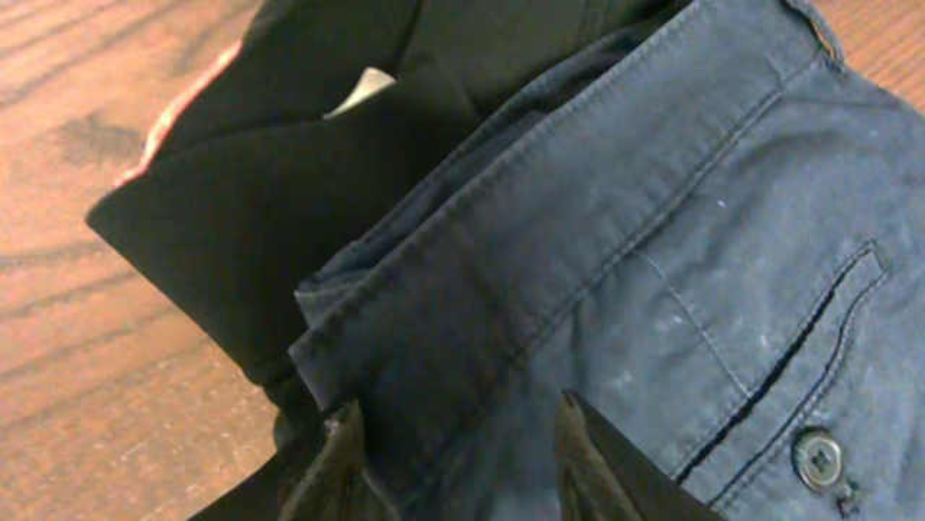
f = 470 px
the cloth @ column 662, row 262 relative to the jaws, all three axes please
Give it in meters.
right by 0.060, then up by 0.013, then forward by 0.053

